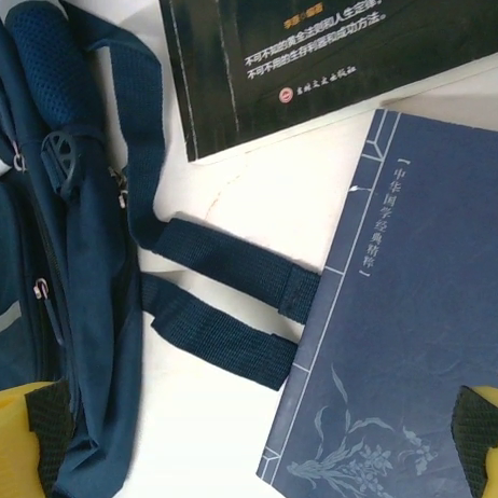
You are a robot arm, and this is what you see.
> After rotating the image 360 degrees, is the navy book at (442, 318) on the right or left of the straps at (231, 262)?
Right.
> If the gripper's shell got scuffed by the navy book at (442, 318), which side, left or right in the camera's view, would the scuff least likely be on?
Left.
